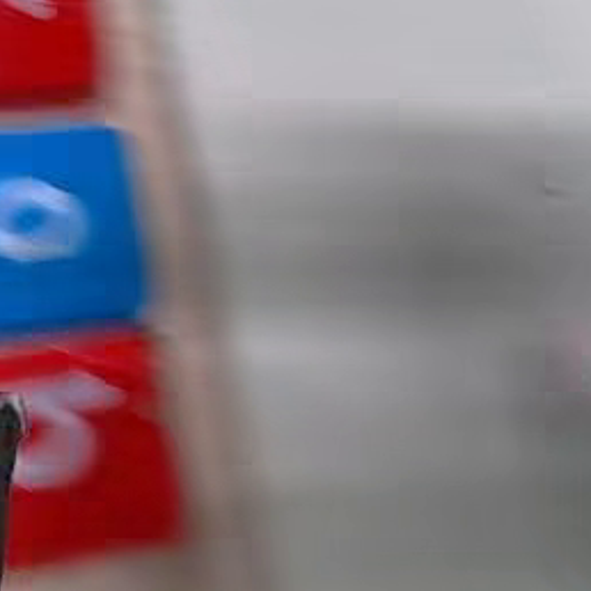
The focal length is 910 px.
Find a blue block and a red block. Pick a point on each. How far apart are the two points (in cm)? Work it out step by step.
Blue block: pixel (26, 216), depth ≈ 13.6 cm
Red block: pixel (97, 491), depth ≈ 12.6 cm
Offset in the image plane ≈ 4.2 cm
Depth offset = 13.6 − 12.6 = 1.0 cm
Distance = √(offset in the image plane² + depth offset²) = √(4.2² + 1.0²) = 4.3 cm
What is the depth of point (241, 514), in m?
0.135
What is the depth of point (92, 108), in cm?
14.6
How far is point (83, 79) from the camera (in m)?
0.146
